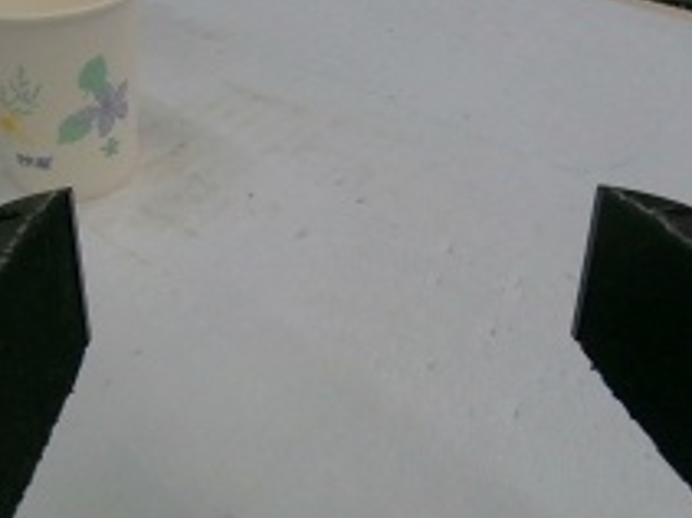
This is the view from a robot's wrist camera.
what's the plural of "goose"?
geese
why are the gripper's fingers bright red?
they aren't red, they're black
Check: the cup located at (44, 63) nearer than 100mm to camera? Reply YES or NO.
NO
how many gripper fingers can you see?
two
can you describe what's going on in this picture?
a gripper is open over a pale, slightly marked surface, with a dark finger on either side of the view. a light-coloured cup with a floral print stands at the upper left, partly cut off by the edge. the space between the fingers is empty apart from small specks.
